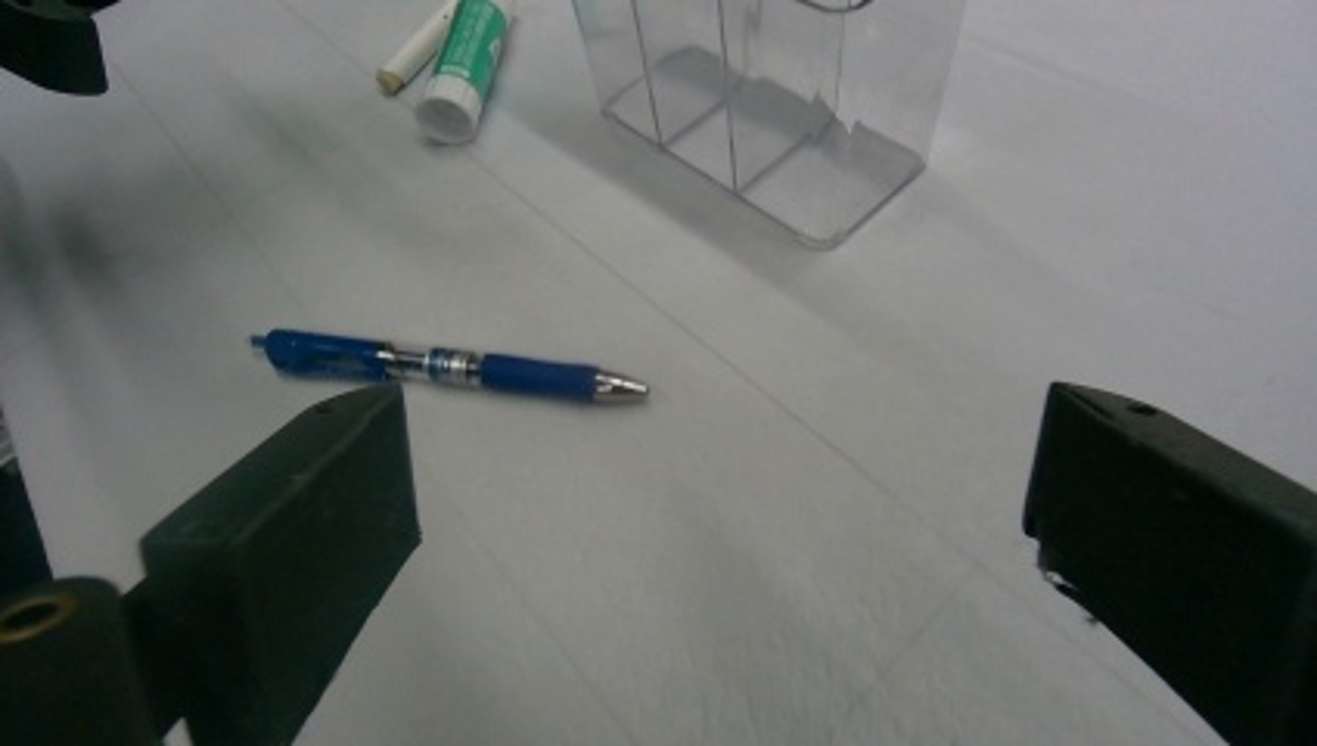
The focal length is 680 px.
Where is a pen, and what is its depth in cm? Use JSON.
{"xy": [318, 355], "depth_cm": 23.2}
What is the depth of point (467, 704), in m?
0.17
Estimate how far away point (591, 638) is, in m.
0.18
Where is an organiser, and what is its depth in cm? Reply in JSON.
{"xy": [781, 91], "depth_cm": 19.1}
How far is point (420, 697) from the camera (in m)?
0.18
